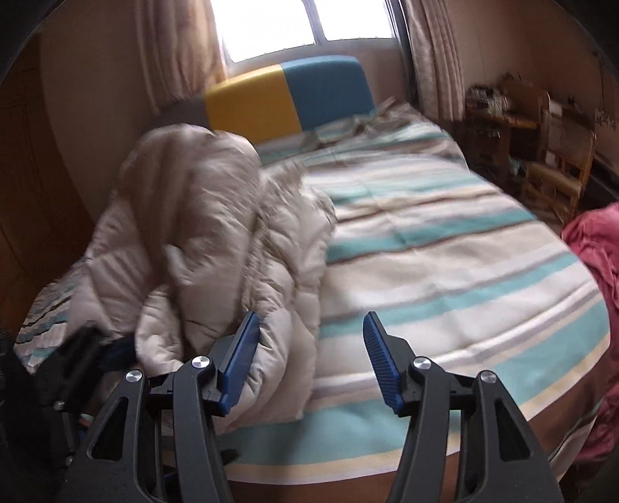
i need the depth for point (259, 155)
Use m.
0.929 m
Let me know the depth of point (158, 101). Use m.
0.869 m
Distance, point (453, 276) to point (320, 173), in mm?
350 mm
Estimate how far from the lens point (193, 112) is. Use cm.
84.5 cm
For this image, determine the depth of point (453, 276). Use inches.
8.6 in
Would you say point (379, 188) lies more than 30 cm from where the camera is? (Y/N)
Y
